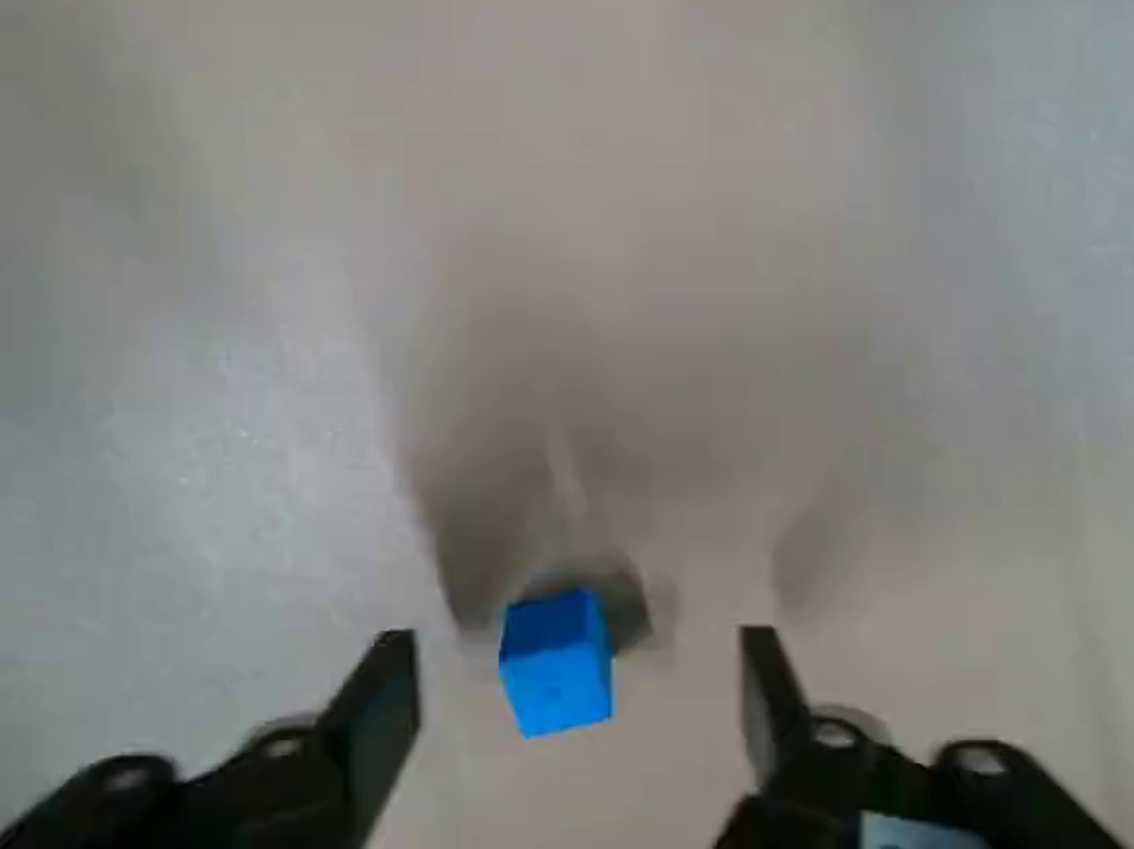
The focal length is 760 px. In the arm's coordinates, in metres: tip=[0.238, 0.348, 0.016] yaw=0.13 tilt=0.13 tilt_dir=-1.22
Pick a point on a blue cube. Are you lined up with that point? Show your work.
Blue cube: pixel (560, 659)
Going straight down, the gripper lands at: (584, 649)
Offset right in the picture ≈ -0.005 m
Offset up in the picture ≈ 0.004 m
Picture right, in the arm's axes = (cos(yaw), sin(yaw)) = (cos(0.13), sin(0.13)) = (0.992, 0.130)
Picture up, in the arm's axes = (-sin(yaw), cos(yaw)) = (-0.130, 0.992)
Move = offset right * picture right + offset up * picture up = -0.005 * (0.992, 0.130) + 0.004 * (-0.130, 0.992) = (-0.005, 0.003) m
Target = tip + move = (0.238, 0.348) + (-0.005, 0.003) = (0.233, 0.351) m
Length of the move = sqrt((-0.005)^2 + 0.003^2) = 0.006 m
Lined up (within 0.02 m)? 0.006 < 0.02, so yes
